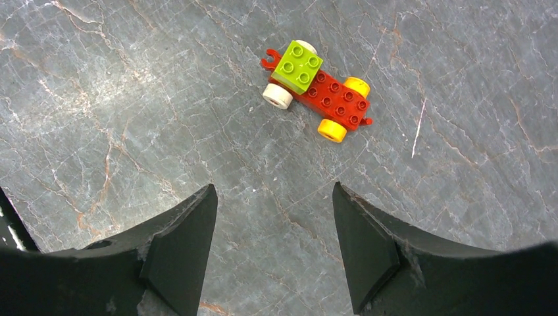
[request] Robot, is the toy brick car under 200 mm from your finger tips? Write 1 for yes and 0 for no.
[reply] 1
